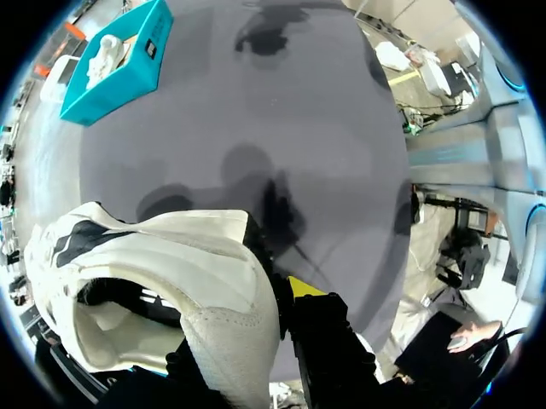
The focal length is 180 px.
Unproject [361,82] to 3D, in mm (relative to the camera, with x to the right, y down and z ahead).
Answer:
(240, -339, 351)

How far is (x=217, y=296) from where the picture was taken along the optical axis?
6.2 centimetres

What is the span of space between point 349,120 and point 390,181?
18.6cm

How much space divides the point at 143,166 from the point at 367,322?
76.6cm

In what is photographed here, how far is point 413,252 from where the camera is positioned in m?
1.30

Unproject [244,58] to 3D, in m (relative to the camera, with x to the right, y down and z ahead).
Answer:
(-0.066, -0.367, 0.323)

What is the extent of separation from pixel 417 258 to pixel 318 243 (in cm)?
169.4

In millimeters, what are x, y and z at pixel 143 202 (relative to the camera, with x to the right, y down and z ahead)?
(-295, -14, 341)

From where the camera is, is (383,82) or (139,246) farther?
(383,82)

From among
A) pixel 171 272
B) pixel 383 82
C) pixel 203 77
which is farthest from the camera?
pixel 383 82

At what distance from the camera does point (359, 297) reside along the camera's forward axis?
0.41 meters

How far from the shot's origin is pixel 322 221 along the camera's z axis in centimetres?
38.0

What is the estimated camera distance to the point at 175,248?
0.247ft

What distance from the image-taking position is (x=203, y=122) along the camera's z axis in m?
0.34

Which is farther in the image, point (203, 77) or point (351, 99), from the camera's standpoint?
point (351, 99)

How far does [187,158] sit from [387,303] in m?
0.69

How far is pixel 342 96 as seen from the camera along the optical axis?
13.88 inches

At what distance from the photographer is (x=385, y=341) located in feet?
1.52

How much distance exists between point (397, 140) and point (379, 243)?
0.933ft

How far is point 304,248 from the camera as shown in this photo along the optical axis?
1.257 feet

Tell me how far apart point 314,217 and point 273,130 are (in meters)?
0.20

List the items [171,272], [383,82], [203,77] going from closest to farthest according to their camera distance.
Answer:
[171,272] → [203,77] → [383,82]

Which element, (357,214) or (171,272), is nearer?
(171,272)
